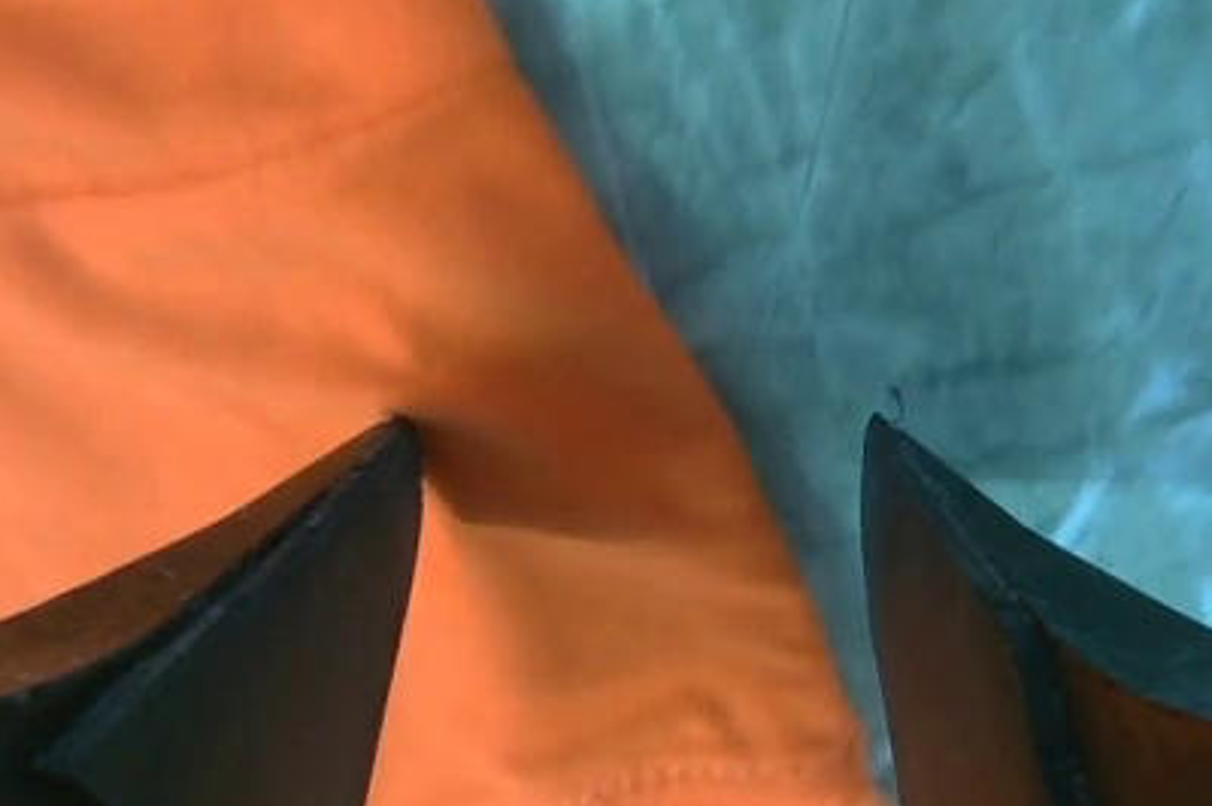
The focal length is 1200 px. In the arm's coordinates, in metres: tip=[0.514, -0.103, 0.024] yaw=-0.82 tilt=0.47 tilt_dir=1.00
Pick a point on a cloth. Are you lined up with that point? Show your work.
Cloth: pixel (125, 165)
Spot straight below the gripper: (640, 434)
Gap right in the image ≈ -0.065 m
Gap up in the image ≈ 0.033 m
Image right, in the arm's axes = (cos(yaw), sin(yaw)) = (cos(-0.82), sin(-0.82)) = (0.682, -0.731)
Image up, in the arm's axes = (-sin(yaw), cos(yaw)) = (0.731, 0.682)
Move = gap right * image right + gap up * image up = -0.065 * (0.682, -0.731) + 0.033 * (0.731, 0.682) = (-0.020, 0.070) m
Goal = tip + move = (0.514, -0.103) + (-0.020, 0.070) = (0.494, -0.033) m
Length of the move = sqrt((-0.020)^2 + 0.070^2) = 0.073 m
Lined up (within 0.02 m)? 0.073 >= 0.02, so no
